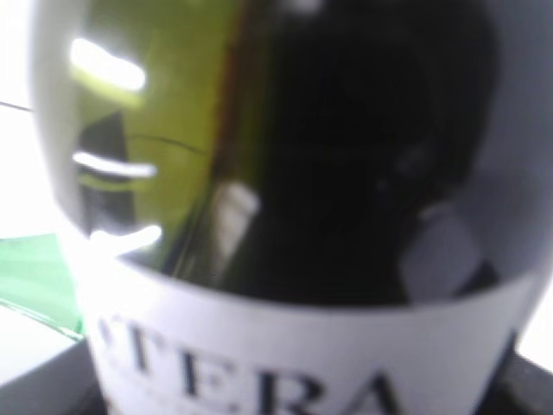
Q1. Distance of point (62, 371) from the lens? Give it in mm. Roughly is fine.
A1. 73 mm

